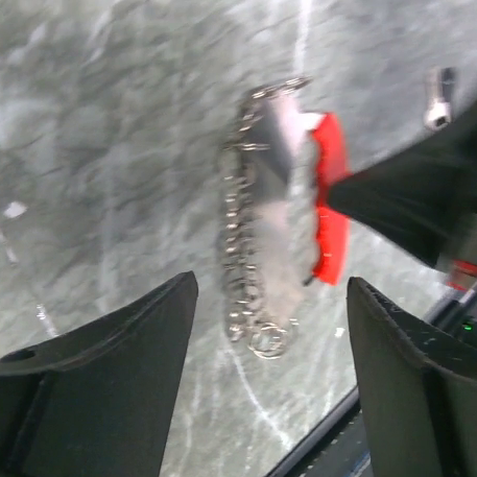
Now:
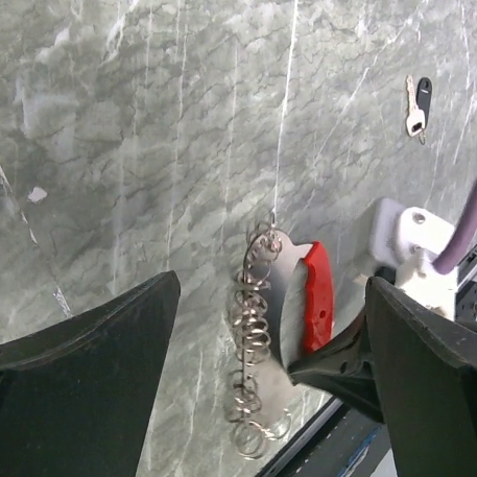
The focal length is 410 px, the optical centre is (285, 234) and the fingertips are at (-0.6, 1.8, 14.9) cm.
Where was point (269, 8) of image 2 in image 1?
out of view
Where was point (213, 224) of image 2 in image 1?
[212, 234]
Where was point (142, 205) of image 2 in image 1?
[133, 216]
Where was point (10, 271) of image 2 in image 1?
out of view
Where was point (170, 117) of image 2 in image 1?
[164, 120]
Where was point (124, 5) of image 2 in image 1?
out of view
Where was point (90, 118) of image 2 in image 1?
[73, 125]
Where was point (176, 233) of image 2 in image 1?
[172, 244]
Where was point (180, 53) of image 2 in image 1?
[175, 49]
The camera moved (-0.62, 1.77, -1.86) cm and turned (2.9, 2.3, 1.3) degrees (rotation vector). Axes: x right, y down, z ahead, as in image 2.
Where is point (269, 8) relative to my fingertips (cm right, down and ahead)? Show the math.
Same point in image 1: out of view, so can't triangulate
Depth: about 23.7 cm
Right of the camera = (x - centre x) * depth / focal length = (269 - 285) * 23.7 / 410 = -0.9 cm
Down from the camera = (y - centre y) * depth / focal length = (8 - 234) * 23.7 / 410 = -13.1 cm
From the fingertips = (right, down, depth) - fingertips = (-0.9, -13.1, 23.7) - (-0.6, 1.8, 14.9) = (-0.3, -14.9, 8.8) cm
Between the fingers? no
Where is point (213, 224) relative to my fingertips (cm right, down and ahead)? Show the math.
Same point in image 1: (212, 234)
Lens distortion: small
Without the rotation = (212, 234) rotated by (-2.9, -2.3, -1.3) degrees = (195, 257)
Parallax in y = 257 - 224 = 33 px
Pixels from centre = 257 - 234 = 23 px
Depth = (focal length * move down - pixels from centre * move ahead) / parallax = (410 * 1.77 - 23 * (-1.86)) / 33 = (725.7 - (-42.78)) / 33 = 768.48 / 33 = 23.3 cm
Right of the camera = (x - centre x) * depth / focal length = (213 - 285) * 23.3 / 410 = -4.1 cm
Down from the camera = (y - centre y) * depth / focal length = (224 - 234) * 23.3 / 410 = -0.6 cm
From the fingertips = (right, down, depth) - fingertips = (-4.1, -0.6, 23.3) - (-0.6, 1.8, 14.9) = (-3.5, -2.4, 8.4) cm
Between the fingers? no
